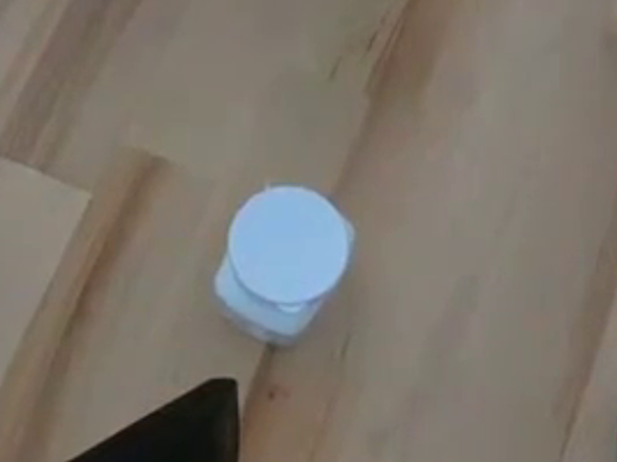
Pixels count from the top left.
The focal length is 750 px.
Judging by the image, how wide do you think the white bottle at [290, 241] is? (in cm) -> Approximately 3.8 centimetres.
